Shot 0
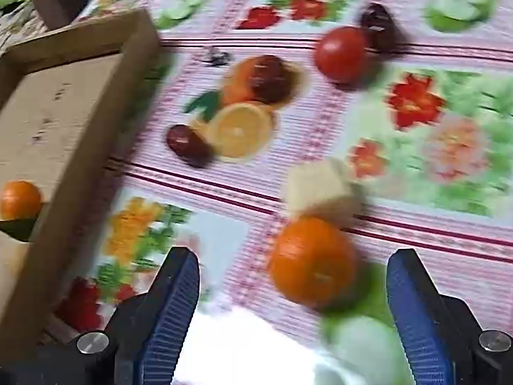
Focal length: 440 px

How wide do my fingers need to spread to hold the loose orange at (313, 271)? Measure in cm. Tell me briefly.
The span of the loose orange at (313, 271) from edge to edge is 3.7 centimeters.

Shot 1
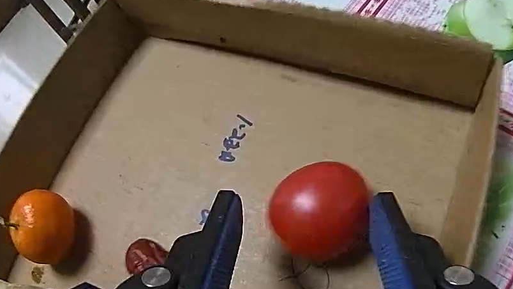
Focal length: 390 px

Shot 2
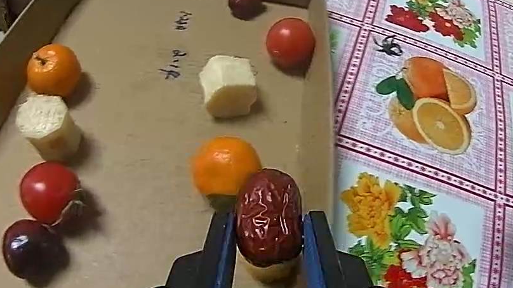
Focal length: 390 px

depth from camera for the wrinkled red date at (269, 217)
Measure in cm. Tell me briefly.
From the viewpoint of this photo, the wrinkled red date at (269, 217) is 11.4 centimeters away.

